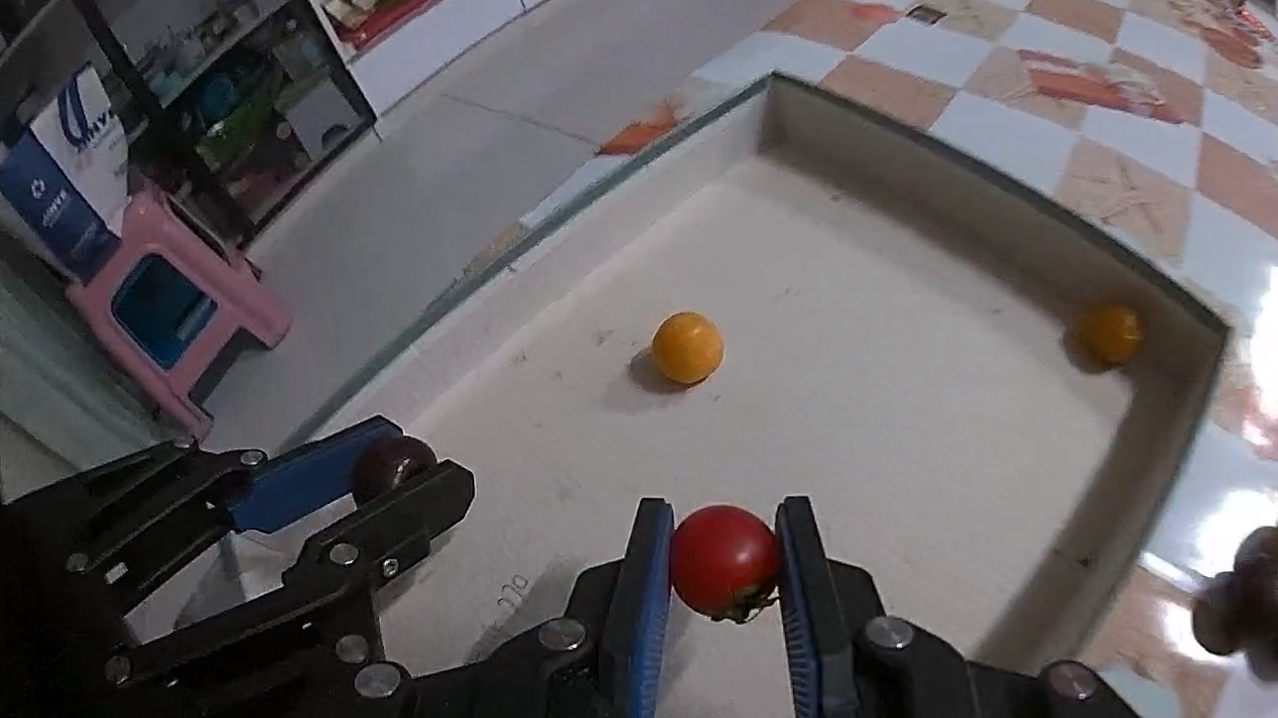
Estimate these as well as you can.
is the tan round fruit at [688, 344] less than 1 centimetre across
(A) Yes (B) No
(B)
The red cherry tomato at [721, 549] is staying where it is; to get the tan round fruit at [688, 344] there, must it go farther from the camera or closer to it?
(A) farther (B) closer
(B)
To bring the red cherry tomato at [721, 549] over to the tan round fruit at [688, 344], does the robot need to move it down or up in the image?
(A) down (B) up
(B)
